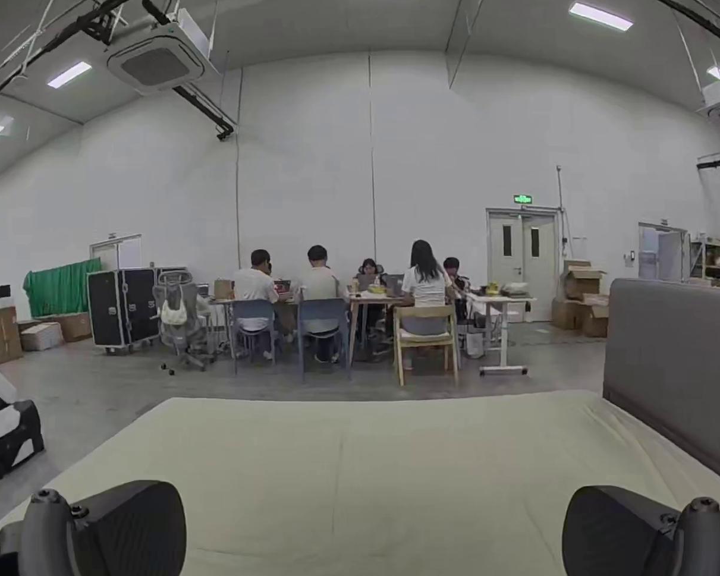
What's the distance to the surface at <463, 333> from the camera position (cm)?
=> 411.1 cm
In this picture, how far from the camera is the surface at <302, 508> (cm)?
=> 68.2 cm
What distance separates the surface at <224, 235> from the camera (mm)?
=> 6293 mm
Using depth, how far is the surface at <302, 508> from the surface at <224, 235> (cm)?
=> 634.4 cm
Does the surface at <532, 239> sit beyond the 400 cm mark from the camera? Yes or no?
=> yes
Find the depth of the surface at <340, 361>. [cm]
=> 387.9 cm
